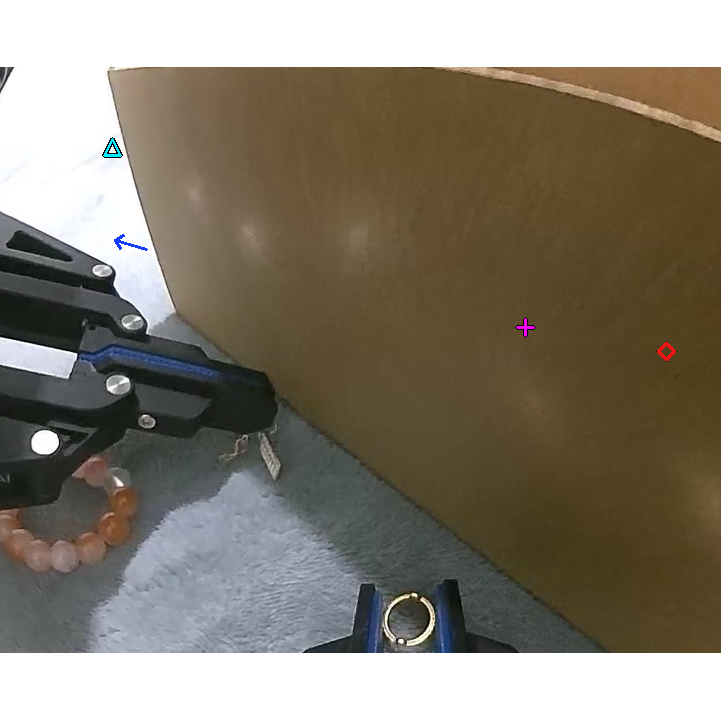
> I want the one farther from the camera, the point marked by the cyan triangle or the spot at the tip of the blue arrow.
Of the pair the point marked by the cyan triangle and the spot at the tip of the blue arrow, the one farther out is the point marked by the cyan triangle.
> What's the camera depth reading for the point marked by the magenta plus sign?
The range from the camera to the point marked by the magenta plus sign is 74 mm.
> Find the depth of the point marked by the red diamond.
The point marked by the red diamond lies at roughly 56 mm from the camera.
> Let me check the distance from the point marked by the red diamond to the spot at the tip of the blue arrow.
The spot at the tip of the blue arrow lies at a distance from the point marked by the red diamond of about 319 mm.
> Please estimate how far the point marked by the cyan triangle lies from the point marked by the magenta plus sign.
The distance of the point marked by the cyan triangle from the point marked by the magenta plus sign is about 536 mm.
